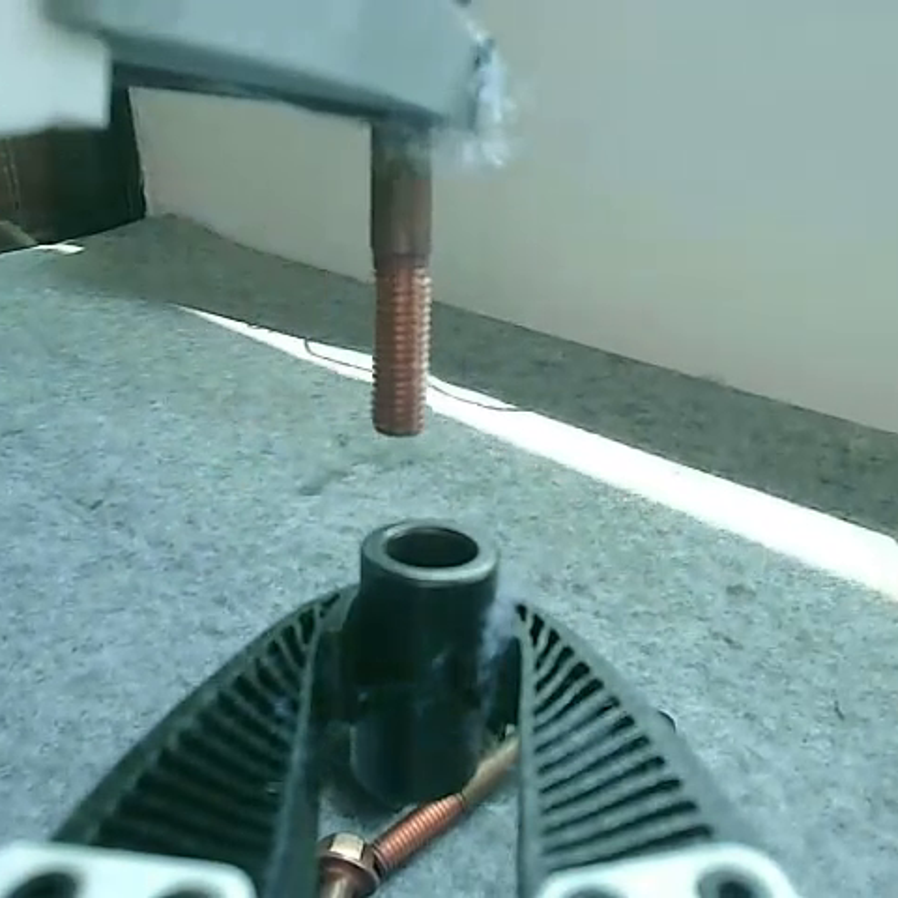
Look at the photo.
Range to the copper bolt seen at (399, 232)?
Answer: About 13.0 centimeters from the camera.
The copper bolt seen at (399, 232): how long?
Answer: About 4.8 centimeters, I think.
